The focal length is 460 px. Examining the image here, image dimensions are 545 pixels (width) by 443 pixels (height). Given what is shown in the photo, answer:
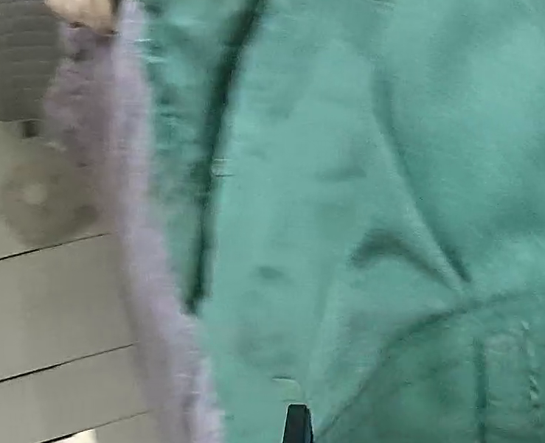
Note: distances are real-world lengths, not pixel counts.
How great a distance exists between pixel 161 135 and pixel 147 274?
35.4 centimetres

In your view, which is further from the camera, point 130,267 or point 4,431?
point 4,431

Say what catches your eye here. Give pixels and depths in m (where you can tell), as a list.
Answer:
- trousers (405, 245)
- small fan (37, 197): 2.266 m

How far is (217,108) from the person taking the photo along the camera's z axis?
0.378 meters

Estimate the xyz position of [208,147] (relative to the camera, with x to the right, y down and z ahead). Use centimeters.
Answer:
(-5.9, -6.9, 41.1)

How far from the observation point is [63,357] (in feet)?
6.855

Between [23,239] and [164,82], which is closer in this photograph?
[164,82]

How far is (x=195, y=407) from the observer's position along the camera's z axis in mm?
672

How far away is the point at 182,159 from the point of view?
0.493m

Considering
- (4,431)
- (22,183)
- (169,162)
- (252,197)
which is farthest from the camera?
(22,183)

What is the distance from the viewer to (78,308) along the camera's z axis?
2279 millimetres

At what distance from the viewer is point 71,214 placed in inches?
95.20

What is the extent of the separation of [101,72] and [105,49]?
0.302 ft

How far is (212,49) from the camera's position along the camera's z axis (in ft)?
1.104

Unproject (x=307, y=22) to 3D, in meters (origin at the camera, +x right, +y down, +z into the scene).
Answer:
(0.017, -0.114, 0.241)

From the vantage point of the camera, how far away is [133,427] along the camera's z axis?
1.958m

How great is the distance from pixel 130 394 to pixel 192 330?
1707mm

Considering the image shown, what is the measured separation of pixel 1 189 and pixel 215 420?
2.224m
